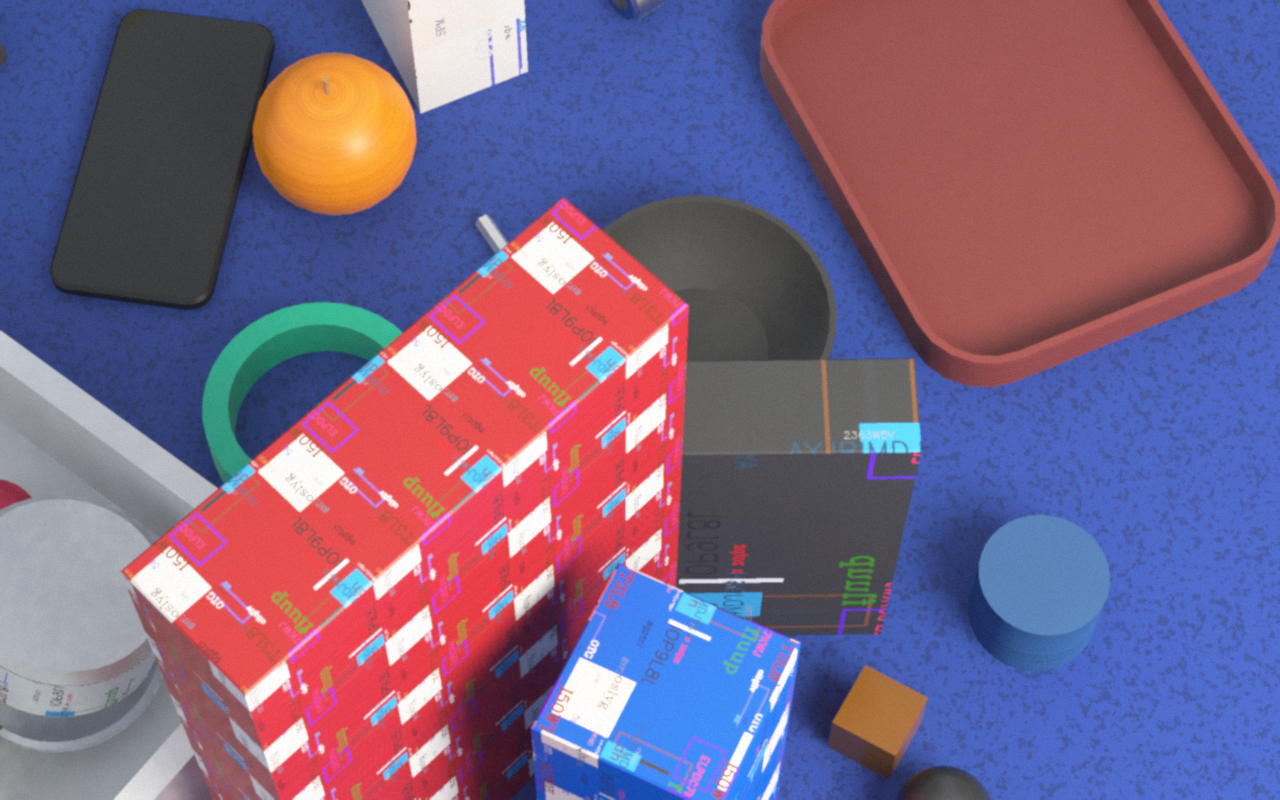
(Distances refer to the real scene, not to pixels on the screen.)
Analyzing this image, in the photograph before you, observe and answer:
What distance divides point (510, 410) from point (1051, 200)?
1.470 ft

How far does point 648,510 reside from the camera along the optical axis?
0.987 m

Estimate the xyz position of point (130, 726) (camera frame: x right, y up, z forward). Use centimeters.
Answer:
(-20.8, -13.4, 111.4)

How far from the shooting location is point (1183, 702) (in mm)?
1125

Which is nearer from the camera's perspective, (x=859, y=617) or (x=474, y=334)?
(x=474, y=334)

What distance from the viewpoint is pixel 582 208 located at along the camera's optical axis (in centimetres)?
123.2

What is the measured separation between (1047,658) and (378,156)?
358 mm

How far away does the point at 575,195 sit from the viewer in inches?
48.62

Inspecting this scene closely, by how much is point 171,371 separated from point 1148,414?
0.427m

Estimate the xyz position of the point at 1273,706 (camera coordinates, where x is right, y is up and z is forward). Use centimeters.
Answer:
(26.2, -12.7, 112.4)

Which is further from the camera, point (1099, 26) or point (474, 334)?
point (1099, 26)

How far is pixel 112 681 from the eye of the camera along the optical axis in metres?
1.053

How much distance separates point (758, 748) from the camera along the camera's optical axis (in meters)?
0.932

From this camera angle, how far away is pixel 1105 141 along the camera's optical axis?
124.6 centimetres

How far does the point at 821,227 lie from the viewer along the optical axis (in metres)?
1.228

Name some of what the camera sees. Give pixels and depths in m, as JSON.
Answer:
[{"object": "box", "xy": [797, 489], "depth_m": 1.010}, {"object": "cylinder", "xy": [1038, 592], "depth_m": 1.104}]

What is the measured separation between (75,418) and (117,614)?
88 mm

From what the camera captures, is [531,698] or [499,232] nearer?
[531,698]
